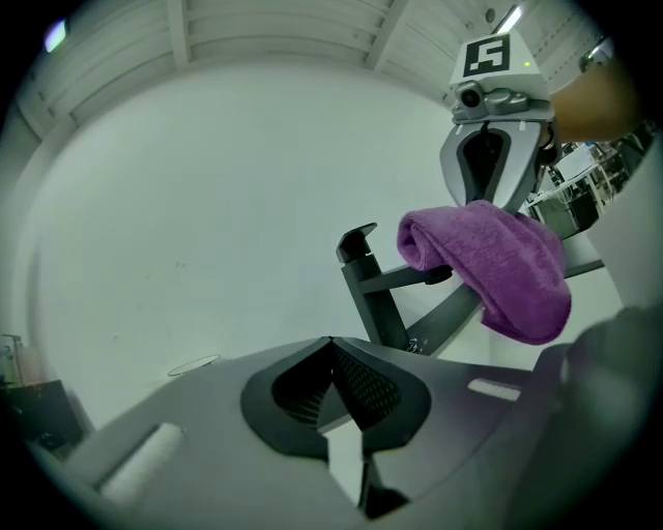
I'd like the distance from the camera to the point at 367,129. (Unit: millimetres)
about 426 millimetres
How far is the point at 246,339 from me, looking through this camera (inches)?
about 8.0 inches
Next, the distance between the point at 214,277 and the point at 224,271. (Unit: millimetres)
about 18 millimetres
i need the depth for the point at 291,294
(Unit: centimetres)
about 23.9 centimetres
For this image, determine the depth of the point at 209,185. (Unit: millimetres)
about 246 millimetres
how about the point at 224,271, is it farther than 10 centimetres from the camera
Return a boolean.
true
